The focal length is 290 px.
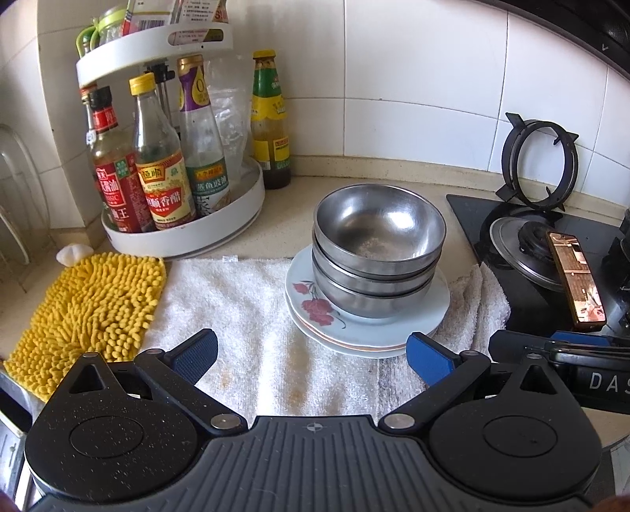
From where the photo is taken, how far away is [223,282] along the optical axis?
35.4 centimetres

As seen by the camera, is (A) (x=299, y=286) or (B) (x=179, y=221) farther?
(B) (x=179, y=221)

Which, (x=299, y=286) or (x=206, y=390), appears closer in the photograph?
(x=206, y=390)

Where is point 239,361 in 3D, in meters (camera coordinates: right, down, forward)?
(-0.072, 0.091, 0.270)

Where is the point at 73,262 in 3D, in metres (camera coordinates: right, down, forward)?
(-0.387, -0.007, 0.360)

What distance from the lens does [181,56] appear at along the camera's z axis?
0.868 feet

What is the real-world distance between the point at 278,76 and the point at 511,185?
1.691 ft

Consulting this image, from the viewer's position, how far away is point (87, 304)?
0.306 m

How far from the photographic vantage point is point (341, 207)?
0.880 ft

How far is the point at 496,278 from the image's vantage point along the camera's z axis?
346 millimetres

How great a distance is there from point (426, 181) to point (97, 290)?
24.92 inches

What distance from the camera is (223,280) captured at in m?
0.355

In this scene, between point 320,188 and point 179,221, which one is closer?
point 179,221

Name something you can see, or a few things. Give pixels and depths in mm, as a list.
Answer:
- white turntable rack (185,240): 375 mm
- white towel (244,315): 314 mm
- yellow chenille mitt (91,311): 300 mm

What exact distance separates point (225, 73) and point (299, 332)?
0.506m

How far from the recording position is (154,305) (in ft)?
1.029

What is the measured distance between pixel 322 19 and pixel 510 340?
564 millimetres

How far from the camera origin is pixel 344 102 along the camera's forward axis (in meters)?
0.505
